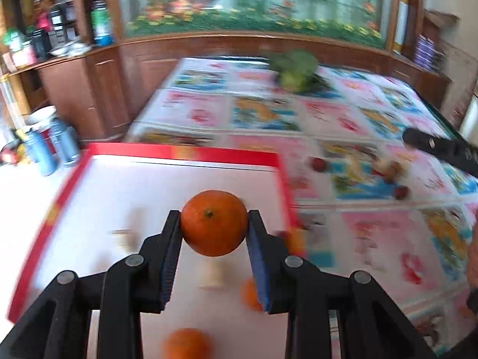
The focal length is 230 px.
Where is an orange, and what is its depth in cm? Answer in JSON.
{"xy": [213, 223], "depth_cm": 10.1}
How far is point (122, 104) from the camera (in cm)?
147.4
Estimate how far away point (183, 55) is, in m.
1.27
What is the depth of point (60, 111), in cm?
139.2
